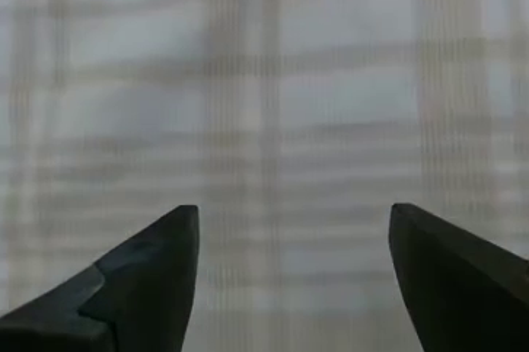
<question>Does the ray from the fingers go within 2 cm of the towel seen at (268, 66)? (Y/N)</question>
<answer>N</answer>
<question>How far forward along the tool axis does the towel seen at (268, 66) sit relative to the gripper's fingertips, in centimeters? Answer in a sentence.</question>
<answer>The forward distance from the fingertips along the gripper's axis to the towel seen at (268, 66) is 4.6 cm.</answer>
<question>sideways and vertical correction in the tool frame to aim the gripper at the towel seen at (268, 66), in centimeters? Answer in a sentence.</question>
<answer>Aligning the claw with the towel seen at (268, 66) in gripper coordinates takes 0.6 cm left and 3.0 cm up.</answer>
